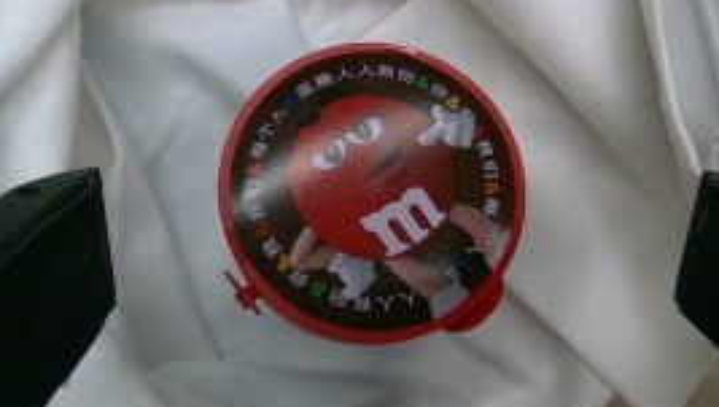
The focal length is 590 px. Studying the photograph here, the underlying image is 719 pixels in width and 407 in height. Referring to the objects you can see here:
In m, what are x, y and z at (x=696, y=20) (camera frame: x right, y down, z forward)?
(0.089, -0.049, 0.154)

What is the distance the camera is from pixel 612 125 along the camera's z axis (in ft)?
0.589

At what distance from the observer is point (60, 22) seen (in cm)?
15.7

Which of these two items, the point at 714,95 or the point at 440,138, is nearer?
the point at 440,138

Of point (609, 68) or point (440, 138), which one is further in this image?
point (609, 68)

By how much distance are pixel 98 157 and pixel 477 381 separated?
0.138 metres

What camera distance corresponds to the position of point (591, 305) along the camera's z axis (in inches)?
6.59

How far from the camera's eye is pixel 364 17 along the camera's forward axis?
212 millimetres

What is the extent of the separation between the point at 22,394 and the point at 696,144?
150 millimetres

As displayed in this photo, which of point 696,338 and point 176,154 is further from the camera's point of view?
point 176,154

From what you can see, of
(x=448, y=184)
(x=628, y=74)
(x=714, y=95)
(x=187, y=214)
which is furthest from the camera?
(x=187, y=214)

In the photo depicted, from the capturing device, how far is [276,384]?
6.84 inches

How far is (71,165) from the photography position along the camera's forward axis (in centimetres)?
16.1

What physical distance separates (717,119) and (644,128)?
3.4 cm

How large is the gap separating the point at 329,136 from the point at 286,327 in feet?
0.289

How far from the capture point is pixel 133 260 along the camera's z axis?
0.182m

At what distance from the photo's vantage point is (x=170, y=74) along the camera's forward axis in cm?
20.1

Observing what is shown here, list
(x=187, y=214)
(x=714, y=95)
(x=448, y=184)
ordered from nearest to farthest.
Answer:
(x=448, y=184) → (x=714, y=95) → (x=187, y=214)

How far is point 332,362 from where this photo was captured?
0.183 meters

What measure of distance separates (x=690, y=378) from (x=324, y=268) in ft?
0.361

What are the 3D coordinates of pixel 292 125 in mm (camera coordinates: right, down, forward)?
(-14, -16, 122)

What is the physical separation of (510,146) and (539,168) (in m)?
0.075

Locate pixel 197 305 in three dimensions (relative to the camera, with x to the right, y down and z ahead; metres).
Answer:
(-0.052, 0.033, 0.189)
